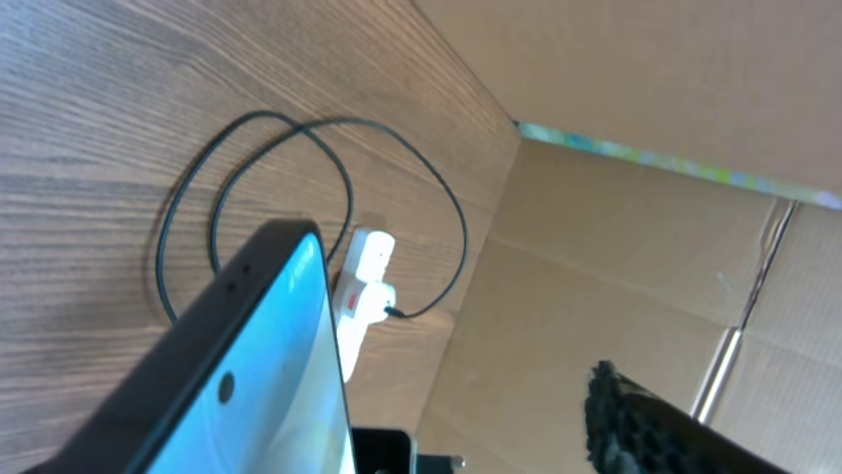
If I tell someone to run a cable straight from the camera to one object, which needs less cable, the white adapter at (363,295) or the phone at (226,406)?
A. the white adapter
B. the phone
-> B.
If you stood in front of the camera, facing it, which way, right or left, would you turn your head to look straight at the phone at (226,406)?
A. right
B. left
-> A.
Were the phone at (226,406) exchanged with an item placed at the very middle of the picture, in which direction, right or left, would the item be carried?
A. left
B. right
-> A.
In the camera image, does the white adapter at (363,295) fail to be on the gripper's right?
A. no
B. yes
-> B.
